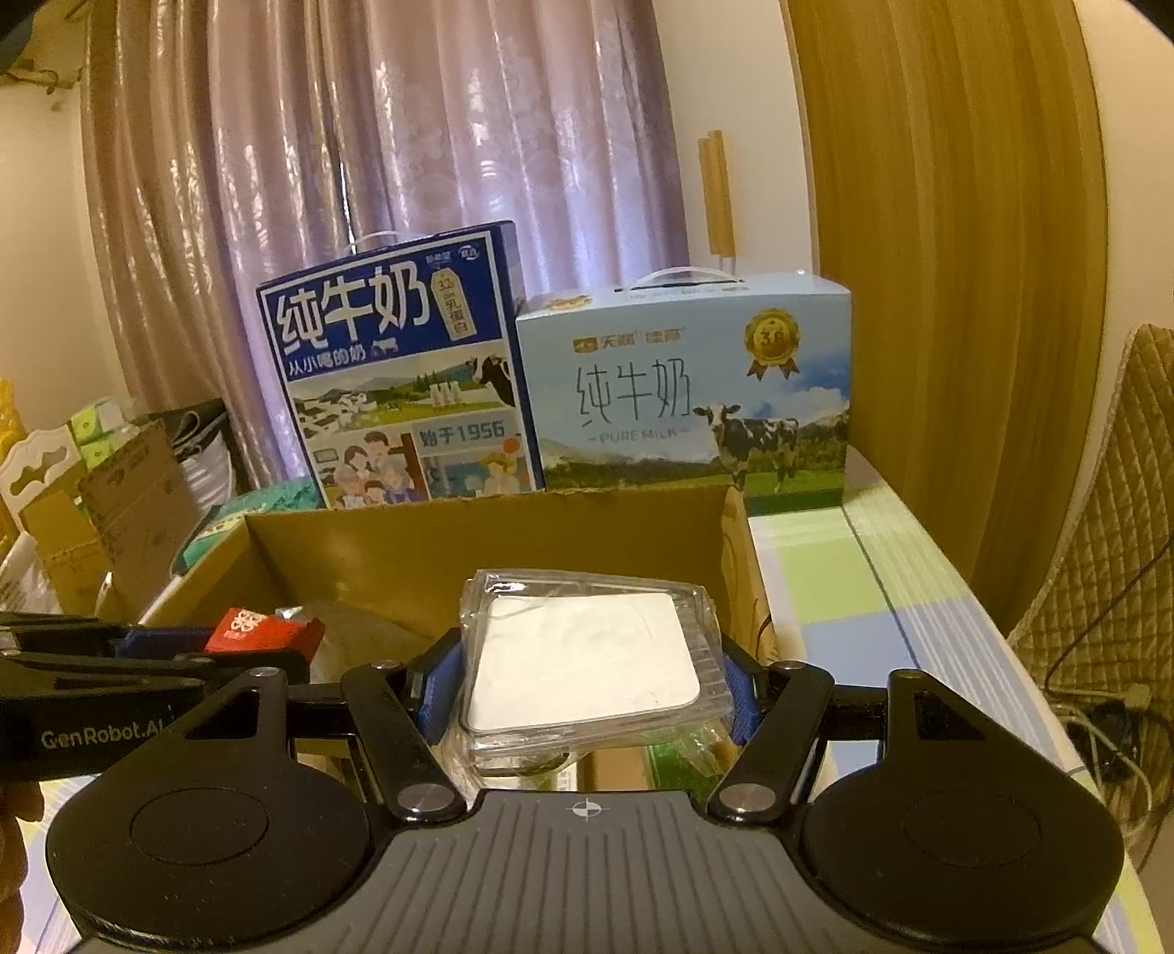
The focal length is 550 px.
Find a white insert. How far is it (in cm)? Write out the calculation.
Pixel: (560, 660)
Opposite edges: (477, 665), (686, 644)
Size in the image = √((686 − 477)² + (665 − 644)²) = 210 px
Actual size ≈ 4.8 cm
Depth = focal length × actual size / size in the image = 550 × 4.8 / 210 = 12.6 cm
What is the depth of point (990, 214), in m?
0.445
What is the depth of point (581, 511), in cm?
30.4
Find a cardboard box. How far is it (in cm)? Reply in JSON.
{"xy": [140, 514], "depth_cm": 96.1}
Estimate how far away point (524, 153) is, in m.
1.126
